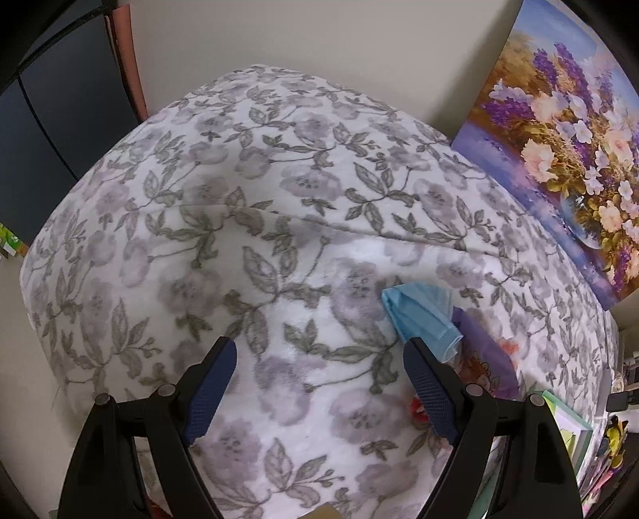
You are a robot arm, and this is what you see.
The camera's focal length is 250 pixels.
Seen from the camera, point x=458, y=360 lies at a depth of 0.19 m.
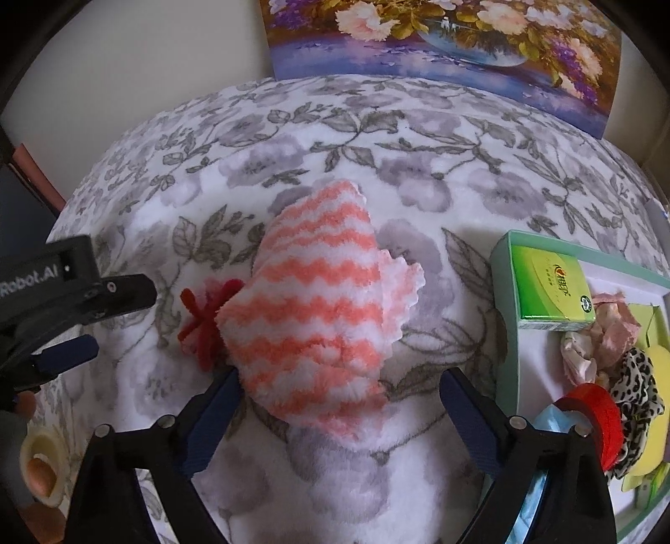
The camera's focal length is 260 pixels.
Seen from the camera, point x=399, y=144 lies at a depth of 0.20 m.
